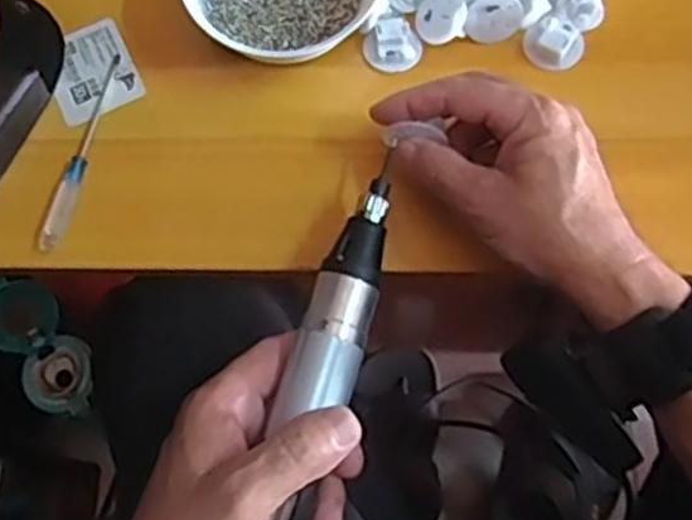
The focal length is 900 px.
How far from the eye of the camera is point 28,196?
49.0 cm

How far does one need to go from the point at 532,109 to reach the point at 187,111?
0.194m

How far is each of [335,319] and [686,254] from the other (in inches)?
7.49

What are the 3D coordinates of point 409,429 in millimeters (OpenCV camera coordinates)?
(56, 155, 895)

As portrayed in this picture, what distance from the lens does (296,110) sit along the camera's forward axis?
50.4 cm

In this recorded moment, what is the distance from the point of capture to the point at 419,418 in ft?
2.959

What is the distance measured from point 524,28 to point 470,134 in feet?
0.276

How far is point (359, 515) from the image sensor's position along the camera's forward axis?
0.495 m

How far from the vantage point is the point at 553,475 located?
2.922 feet

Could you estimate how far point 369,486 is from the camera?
1.714 feet

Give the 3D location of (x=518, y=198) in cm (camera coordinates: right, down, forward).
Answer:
(7.8, -3.0, 42.2)

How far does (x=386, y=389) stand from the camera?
921 mm

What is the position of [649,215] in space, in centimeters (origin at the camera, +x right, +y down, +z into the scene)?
(15.9, -2.6, 49.3)

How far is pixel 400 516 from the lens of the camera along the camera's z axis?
542 millimetres

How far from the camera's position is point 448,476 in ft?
3.003
